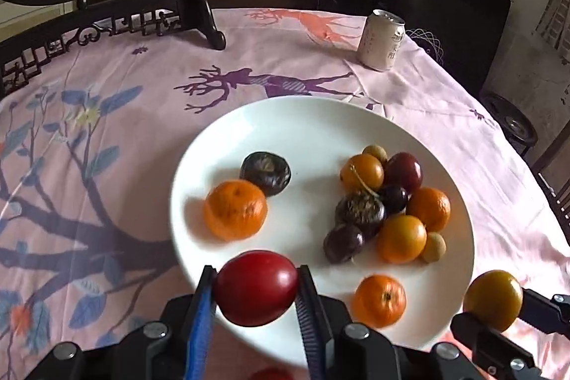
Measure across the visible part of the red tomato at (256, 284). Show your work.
Actual span: about 3.0 cm
Edges: (256, 249), (256, 326)
Span in the image = 326 - 249 = 77 px
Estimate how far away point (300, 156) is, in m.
0.28
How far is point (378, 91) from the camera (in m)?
0.38
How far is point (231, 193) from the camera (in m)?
0.21
